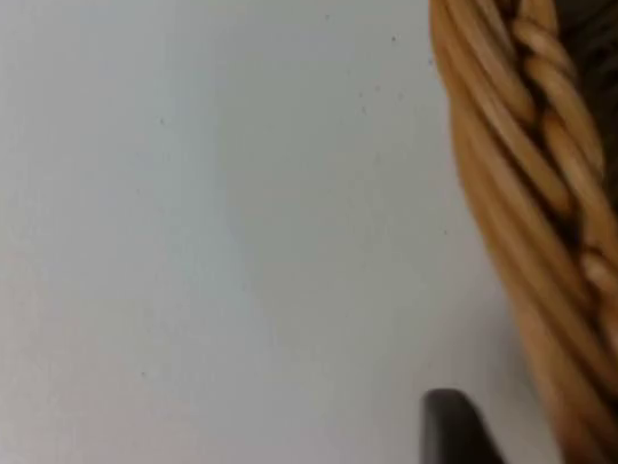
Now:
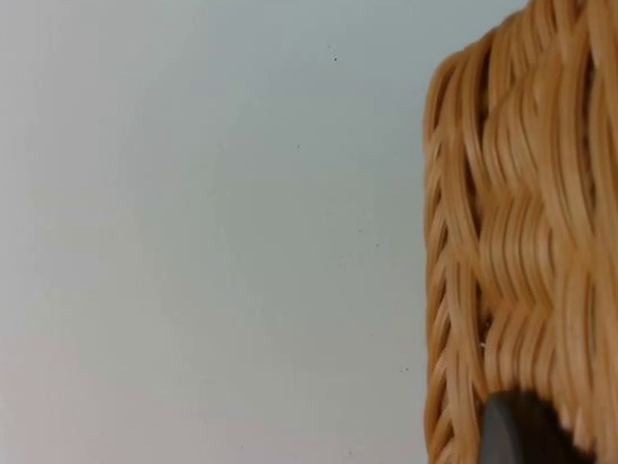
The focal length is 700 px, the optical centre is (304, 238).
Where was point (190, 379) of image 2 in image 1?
[106, 373]
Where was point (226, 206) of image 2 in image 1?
[117, 39]
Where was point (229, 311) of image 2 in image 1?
[158, 235]
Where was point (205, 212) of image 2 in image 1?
[79, 56]
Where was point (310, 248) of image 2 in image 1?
[293, 91]
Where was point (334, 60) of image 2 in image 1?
out of view
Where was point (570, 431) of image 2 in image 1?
on the gripper
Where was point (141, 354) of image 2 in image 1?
[4, 343]
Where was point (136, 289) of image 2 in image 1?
out of view
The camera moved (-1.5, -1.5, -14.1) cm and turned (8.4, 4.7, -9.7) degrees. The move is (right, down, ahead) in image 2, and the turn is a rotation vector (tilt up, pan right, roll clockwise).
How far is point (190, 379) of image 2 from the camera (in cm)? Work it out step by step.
In image 1: (106, 373)
Lens distortion: small
With the camera's turn undone = (106, 373) rotated by (-8.4, -4.7, 9.7) degrees = (3, 445)
Parallax in x = 3 - 190 = -187 px
Pixels from centre = 3 - 304 = -301 px
Depth = (focal length * move right - pixels from centre * move ahead) / parallax = (700 * (-1.5) - (-301) * (-14.1)) / (-187) = (-1050 - 4244.1) / (-187) = -5294.1 / (-187) = 28.3 cm
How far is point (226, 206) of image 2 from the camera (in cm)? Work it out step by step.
In image 1: (117, 39)
Lens distortion: small
With the camera's turn undone = (117, 39) rotated by (-8.4, -4.7, 9.7) degrees = (89, 110)
Parallax in x = 89 - 226 = -137 px
Pixels from centre = 89 - 304 = -215 px
Depth = (focal length * move right - pixels from centre * move ahead) / parallax = (700 * (-1.5) - (-215) * (-14.1)) / (-137) = (-1050 - 3031.5) / (-137) = -4081.5 / (-137) = 29.8 cm
